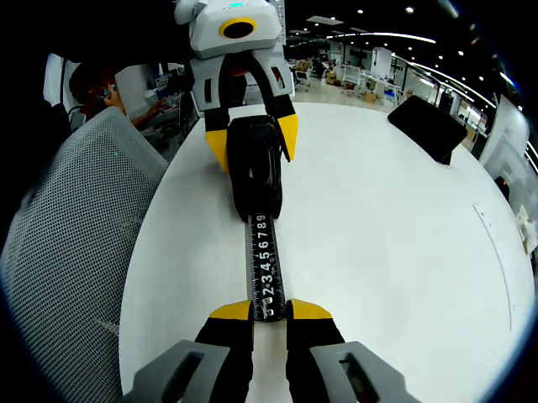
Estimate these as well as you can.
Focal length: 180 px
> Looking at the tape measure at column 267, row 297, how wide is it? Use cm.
That'd be about 2.3 centimetres.
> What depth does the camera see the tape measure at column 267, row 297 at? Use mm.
Roughly 115 millimetres.
